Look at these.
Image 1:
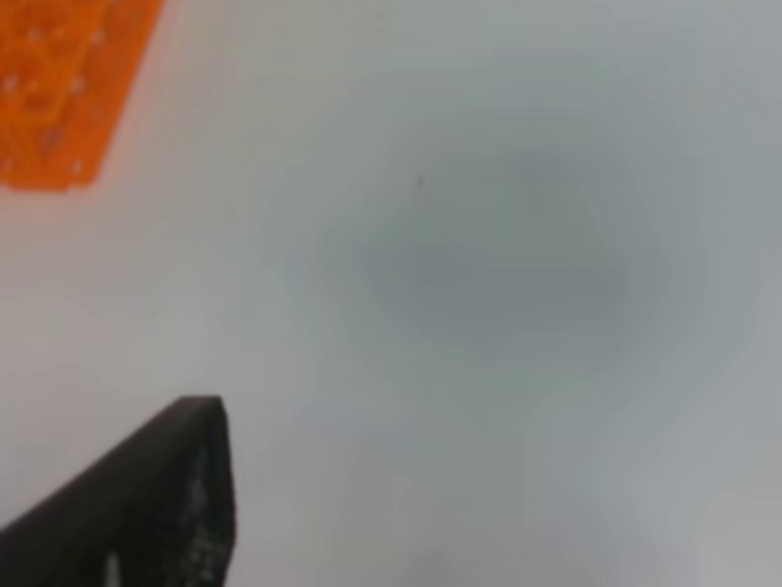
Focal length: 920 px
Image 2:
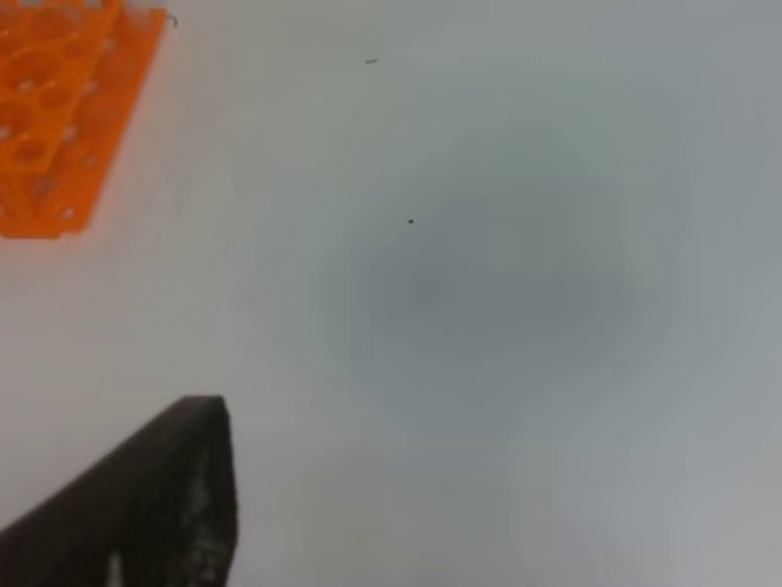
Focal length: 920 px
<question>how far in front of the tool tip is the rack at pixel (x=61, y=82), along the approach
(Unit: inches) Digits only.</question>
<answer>13.7</answer>
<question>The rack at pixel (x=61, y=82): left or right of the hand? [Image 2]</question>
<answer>left</answer>
